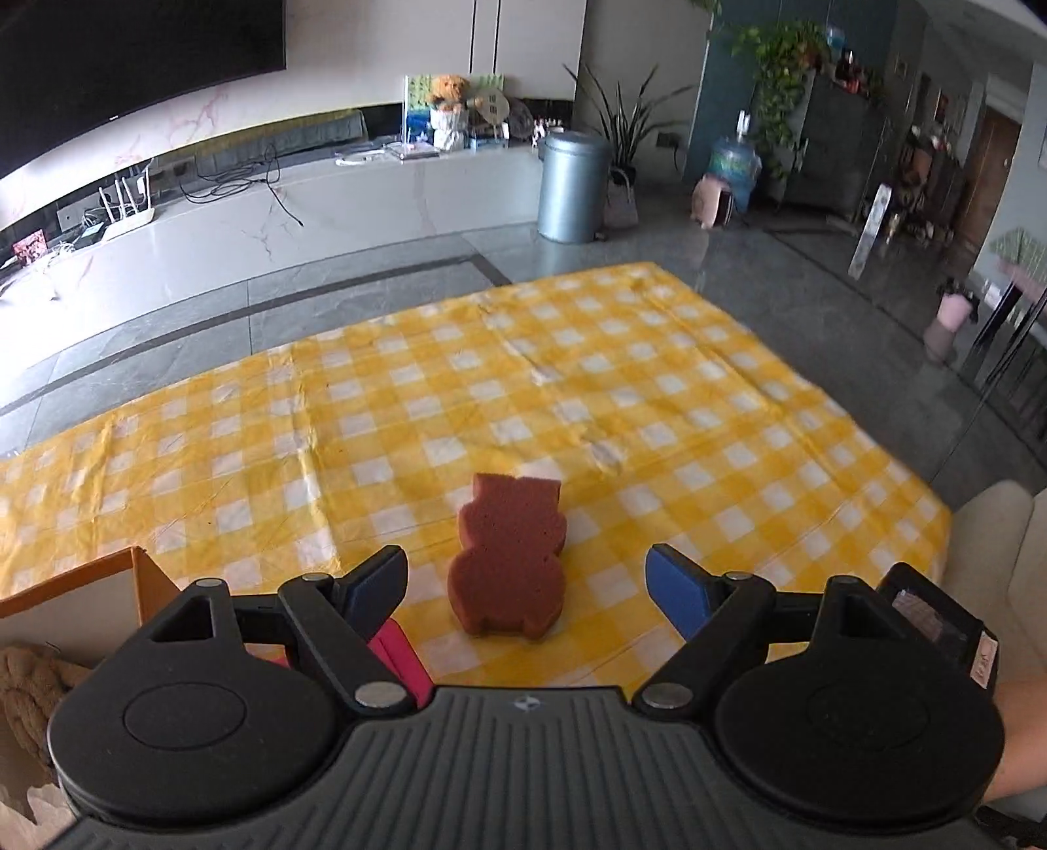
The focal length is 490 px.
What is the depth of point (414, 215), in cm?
151.7
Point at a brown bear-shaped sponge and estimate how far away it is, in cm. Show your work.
Position in the image: (508, 556)
Edges: (457, 552), (560, 559)
Apparent size = √((560 − 457)² + (559 − 552)²) = 103 px
True size ≈ 6.5 cm
Depth = focal length × true size / apparent size = 490 × 6.5 / 103 = 30.9 cm
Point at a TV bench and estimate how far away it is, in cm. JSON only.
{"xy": [295, 189], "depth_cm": 124.7}
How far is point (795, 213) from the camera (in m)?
2.48
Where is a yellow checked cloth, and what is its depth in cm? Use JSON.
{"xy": [588, 391], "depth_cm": 46.2}
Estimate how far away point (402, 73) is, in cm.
132.5
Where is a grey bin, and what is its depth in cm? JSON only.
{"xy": [572, 186], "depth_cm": 150.9}
